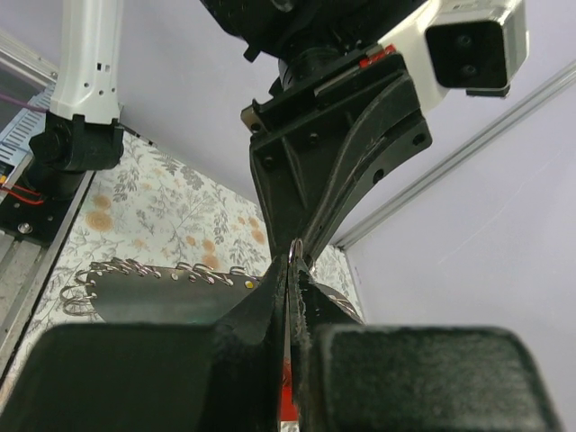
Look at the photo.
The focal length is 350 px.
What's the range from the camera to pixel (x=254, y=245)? Its depth is about 78.5 cm.
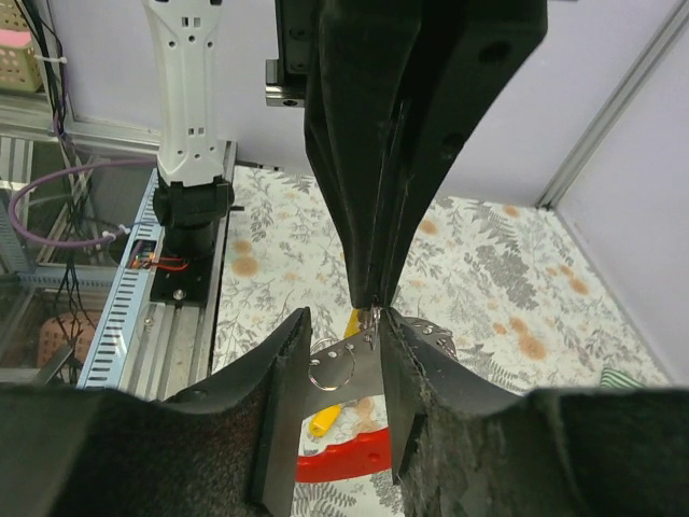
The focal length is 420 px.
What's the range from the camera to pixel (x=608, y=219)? Its depth is about 85.1 cm.
